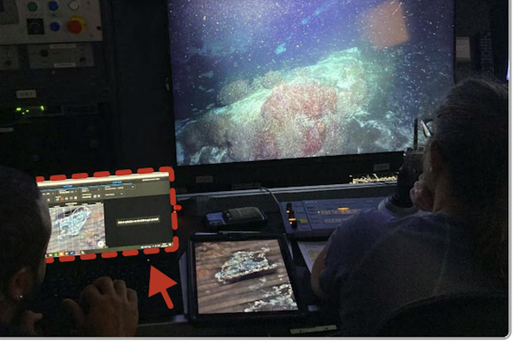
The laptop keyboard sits 1.80 m from the camera.
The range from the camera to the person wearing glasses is 1.58 m.
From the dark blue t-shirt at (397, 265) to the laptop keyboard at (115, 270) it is 0.64 m.
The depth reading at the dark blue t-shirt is 1.60 m.
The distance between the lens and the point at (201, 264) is 1.78 m.
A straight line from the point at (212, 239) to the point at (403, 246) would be 0.48 m long.
